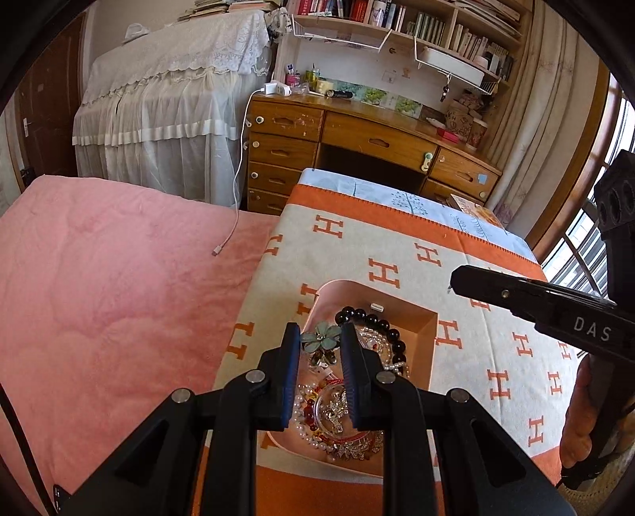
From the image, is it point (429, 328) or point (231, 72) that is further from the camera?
point (231, 72)

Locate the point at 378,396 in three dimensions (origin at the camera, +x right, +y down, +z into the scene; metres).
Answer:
(0.021, 0.043, 0.073)

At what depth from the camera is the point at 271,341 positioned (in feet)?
0.80

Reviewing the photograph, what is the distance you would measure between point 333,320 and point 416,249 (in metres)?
0.21

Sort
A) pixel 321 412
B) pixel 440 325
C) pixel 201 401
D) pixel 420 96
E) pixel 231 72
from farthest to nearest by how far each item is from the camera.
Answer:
pixel 420 96
pixel 231 72
pixel 440 325
pixel 321 412
pixel 201 401

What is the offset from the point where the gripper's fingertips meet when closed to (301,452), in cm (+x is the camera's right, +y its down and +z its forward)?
(-1.3, 12.6, 4.1)

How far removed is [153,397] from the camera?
0.27 meters

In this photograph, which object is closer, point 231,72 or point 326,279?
point 326,279

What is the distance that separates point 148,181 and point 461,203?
5.159 feet

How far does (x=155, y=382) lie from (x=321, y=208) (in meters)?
0.40

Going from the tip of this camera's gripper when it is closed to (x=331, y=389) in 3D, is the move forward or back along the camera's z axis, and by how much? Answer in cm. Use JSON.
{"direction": "forward", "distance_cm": 6.5}

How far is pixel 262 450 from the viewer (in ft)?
0.56

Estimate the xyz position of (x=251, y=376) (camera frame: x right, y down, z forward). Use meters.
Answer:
(-0.023, 0.037, 0.078)

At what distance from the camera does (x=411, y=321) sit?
26.3cm

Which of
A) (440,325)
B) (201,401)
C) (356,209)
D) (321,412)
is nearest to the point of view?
(201,401)

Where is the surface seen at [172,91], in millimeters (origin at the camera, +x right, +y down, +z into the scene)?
(-689, -852, 782)

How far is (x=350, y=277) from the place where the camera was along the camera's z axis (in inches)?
12.67

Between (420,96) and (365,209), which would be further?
(420,96)

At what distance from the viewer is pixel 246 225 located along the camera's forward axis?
21.72 inches

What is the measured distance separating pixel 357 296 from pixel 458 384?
0.550 feet

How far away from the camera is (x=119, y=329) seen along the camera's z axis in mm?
326

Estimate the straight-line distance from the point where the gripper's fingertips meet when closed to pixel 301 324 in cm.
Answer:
13.7

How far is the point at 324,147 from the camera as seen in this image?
3.305 ft

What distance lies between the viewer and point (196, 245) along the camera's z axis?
48.5 centimetres

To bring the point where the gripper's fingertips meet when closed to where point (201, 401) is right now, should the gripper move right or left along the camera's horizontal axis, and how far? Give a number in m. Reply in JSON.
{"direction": "left", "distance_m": 0.040}

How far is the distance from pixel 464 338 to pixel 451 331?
24 millimetres
